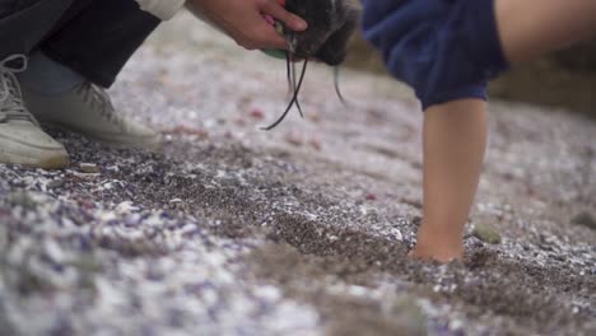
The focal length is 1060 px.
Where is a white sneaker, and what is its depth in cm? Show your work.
Pixel: (89, 116)
Edge pixels: (23, 93), (158, 140)
Apparent span = sqrt((158 - 23)^2 + (140 - 93)^2) = 143 px
Physical span ≈ 17.5 cm
Distance = focal length * physical span / apparent span = 1060 * 17.5 / 143 = 129.7 cm
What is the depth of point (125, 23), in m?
1.240
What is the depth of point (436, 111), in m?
1.004
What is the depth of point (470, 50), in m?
0.964
